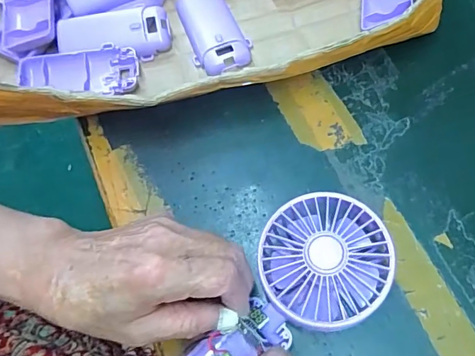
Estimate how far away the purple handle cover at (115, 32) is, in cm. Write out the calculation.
Endpoints: (57, 45), (171, 30)
Physical size ~ 9.8 cm
Size in the image = sqrt((171 - 57)**2 + (45 - 30)**2) = 115 px
Focal length ~ 440 px
Distance = focal length * physical size / size in the image = 440 * 9.8 / 115 = 37.5 cm
